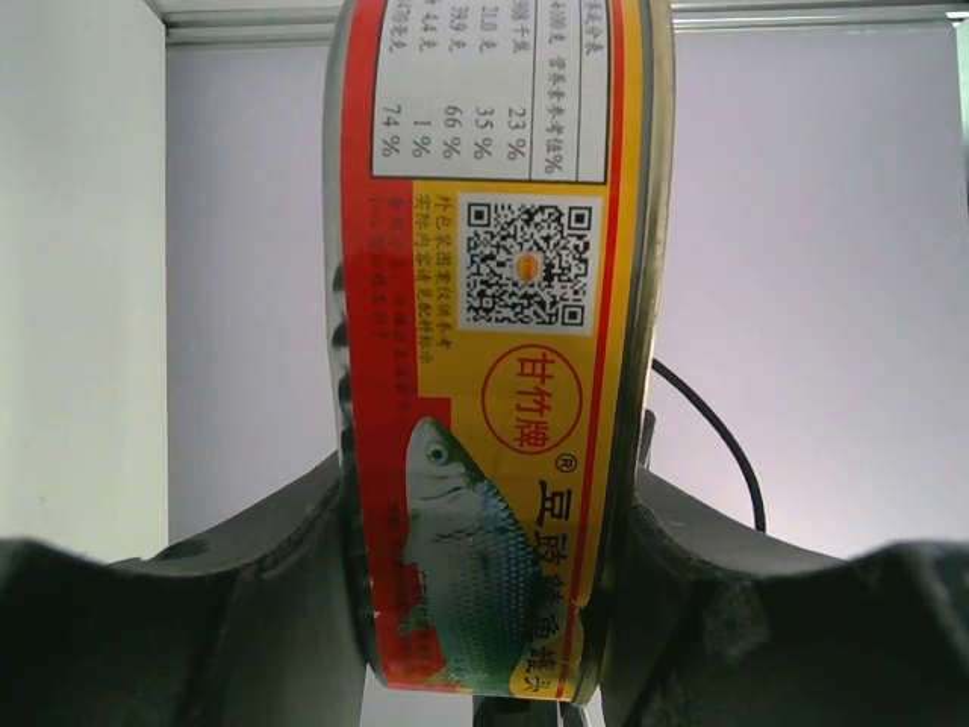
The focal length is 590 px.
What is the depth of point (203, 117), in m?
0.69
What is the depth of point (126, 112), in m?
0.57
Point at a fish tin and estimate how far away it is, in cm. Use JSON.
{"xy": [500, 129], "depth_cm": 7.3}
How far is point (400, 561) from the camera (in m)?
0.09
